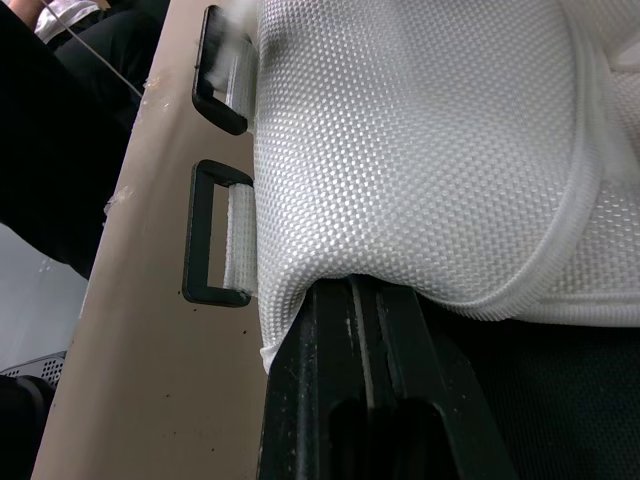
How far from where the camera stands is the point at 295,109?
9.1cm

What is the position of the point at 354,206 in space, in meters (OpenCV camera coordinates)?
(0.007, -0.005, 0.073)

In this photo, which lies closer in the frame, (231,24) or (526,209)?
(526,209)

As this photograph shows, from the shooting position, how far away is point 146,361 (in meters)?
0.158

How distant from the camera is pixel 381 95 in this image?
0.278ft

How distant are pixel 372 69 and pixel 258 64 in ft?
0.122

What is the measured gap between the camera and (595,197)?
0.250 ft

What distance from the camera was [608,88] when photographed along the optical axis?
94mm

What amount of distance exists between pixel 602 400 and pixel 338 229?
0.068 metres

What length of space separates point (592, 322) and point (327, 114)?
0.227 feet

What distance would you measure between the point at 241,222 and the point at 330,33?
5.2 centimetres

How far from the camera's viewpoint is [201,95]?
0.341 feet

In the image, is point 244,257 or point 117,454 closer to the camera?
point 244,257

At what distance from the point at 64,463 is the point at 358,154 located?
0.164m

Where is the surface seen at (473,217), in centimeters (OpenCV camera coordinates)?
(2.8, -0.3, 7.2)

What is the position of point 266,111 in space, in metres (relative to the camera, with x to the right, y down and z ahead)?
(-0.013, -0.031, 0.099)

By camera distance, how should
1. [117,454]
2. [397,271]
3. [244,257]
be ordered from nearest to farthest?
[397,271] → [244,257] → [117,454]

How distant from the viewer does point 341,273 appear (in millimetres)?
72

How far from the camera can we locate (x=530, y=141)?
78 mm

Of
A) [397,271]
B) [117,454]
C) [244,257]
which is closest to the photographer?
[397,271]

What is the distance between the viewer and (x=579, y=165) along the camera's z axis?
0.078 meters

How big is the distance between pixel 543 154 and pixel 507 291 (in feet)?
0.094
